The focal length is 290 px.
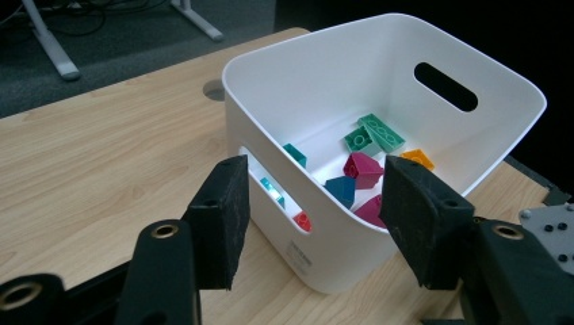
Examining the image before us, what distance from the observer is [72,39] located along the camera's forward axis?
148.0 centimetres

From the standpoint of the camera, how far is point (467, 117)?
0.329 meters

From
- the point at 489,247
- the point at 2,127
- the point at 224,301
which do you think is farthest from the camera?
the point at 2,127

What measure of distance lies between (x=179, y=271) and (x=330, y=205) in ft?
0.373

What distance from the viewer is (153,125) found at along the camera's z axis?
0.364 meters

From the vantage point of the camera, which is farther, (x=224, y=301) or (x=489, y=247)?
(x=224, y=301)

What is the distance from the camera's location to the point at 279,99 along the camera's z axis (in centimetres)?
29.7

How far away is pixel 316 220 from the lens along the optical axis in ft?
0.601

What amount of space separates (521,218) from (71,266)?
0.362 metres

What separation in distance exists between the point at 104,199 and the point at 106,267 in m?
0.071

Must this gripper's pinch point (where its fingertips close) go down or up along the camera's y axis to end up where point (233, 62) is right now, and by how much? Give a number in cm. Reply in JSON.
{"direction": "up", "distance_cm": 8.3}

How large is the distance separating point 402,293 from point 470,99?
3.257 feet

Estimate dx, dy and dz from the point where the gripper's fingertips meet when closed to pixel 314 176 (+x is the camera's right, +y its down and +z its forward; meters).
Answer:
(0.023, 0.009, 0.233)

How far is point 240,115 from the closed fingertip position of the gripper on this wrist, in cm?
10.2

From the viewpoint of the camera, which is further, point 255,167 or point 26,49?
point 26,49

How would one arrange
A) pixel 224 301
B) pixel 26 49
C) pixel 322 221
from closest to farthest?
1. pixel 322 221
2. pixel 224 301
3. pixel 26 49

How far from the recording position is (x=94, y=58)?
1.413m

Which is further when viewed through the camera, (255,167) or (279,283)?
(255,167)

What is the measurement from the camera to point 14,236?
26.0cm

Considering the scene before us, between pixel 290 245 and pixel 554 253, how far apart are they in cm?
17.9

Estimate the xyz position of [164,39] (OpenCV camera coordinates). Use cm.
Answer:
(-67.7, -67.8, 161.0)

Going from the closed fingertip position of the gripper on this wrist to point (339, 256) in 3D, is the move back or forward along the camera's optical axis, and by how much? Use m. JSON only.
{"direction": "forward", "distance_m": 0.077}

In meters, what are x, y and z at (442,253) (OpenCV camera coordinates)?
(0.038, 0.022, 0.071)

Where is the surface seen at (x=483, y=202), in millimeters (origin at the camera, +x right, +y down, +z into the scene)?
(250, 50, 371)

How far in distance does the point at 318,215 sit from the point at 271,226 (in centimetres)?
8.7

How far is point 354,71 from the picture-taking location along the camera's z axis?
0.355 m

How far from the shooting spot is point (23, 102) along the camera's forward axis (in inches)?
46.48
